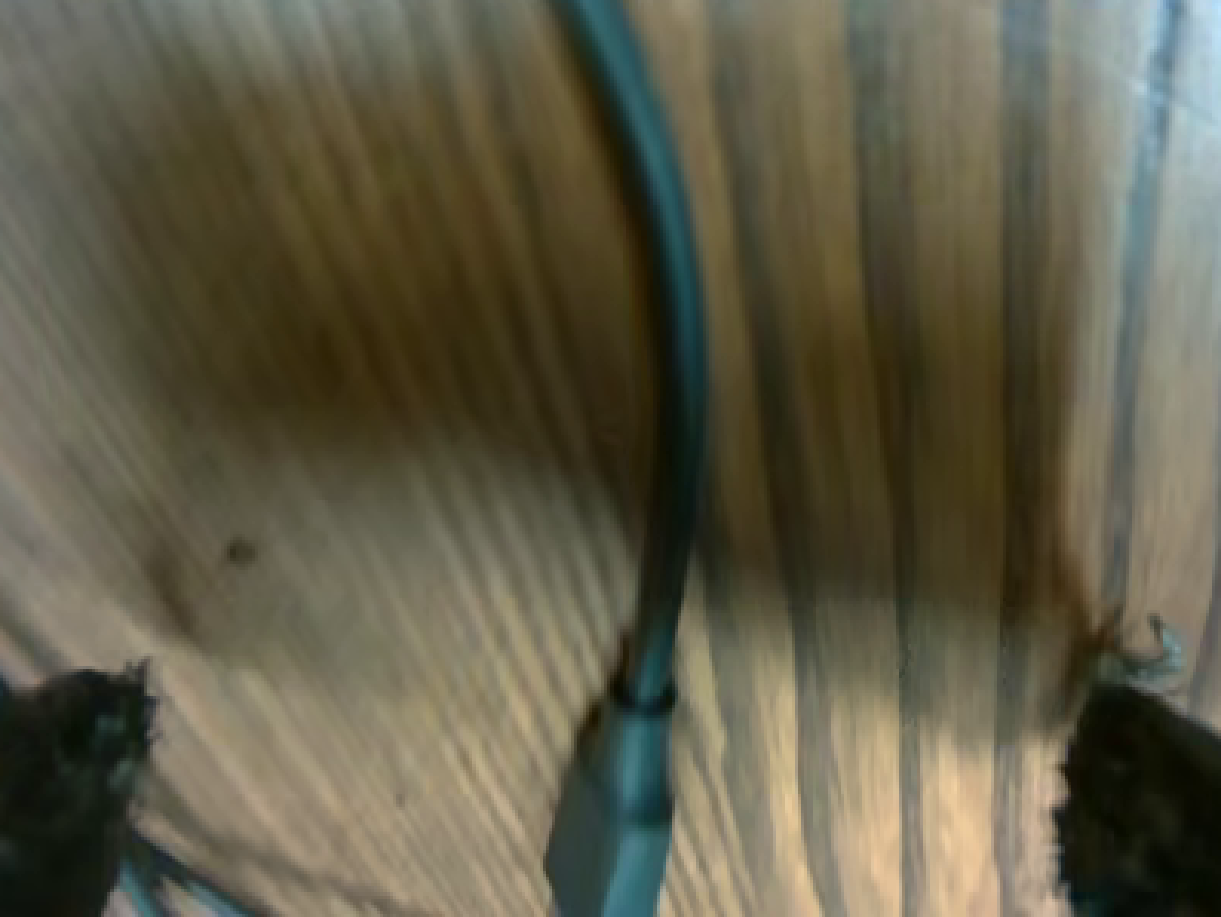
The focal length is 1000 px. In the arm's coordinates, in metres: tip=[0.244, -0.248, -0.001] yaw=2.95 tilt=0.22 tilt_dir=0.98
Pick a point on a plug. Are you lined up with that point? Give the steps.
Plug: pixel (612, 814)
Going straight down, the gripper lands at: (616, 676)
Error right in the image ≈ 0.000 m
Error up in the image ≈ -0.019 m
Image right, in the arm's axes = (cos(yaw), sin(yaw)) = (cos(2.95), sin(2.95)) = (-0.982, 0.190)
Image up, in the arm's axes = (-sin(yaw), cos(yaw)) = (-0.190, -0.982)
Move = error right × image right + error up × image up = 0.000 × (-0.982, 0.190) + (-0.019) × (-0.190, -0.982) = (0.004, 0.019) m
New position = tip + move = (0.244, -0.248) + (0.004, 0.019) = (0.248, -0.229) m
Distance to move = √(0.004² + 0.019²) = 0.019 m
Lined up (within 0.02 m)? 0.019 < 0.02, so yes
